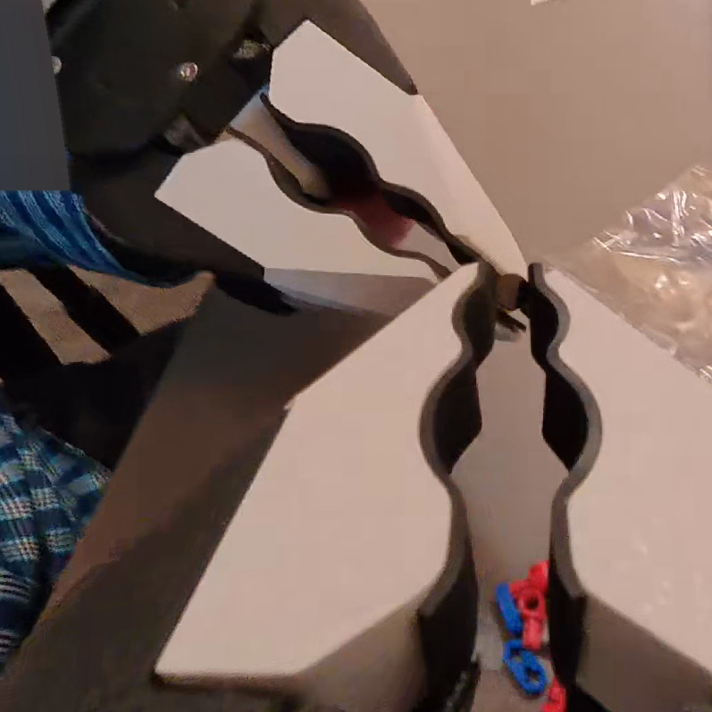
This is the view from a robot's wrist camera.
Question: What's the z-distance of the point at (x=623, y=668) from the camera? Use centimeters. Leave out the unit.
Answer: 6.7

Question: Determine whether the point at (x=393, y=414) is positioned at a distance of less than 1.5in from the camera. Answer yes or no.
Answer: No

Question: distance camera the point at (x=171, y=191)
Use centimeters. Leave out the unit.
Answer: 20.2

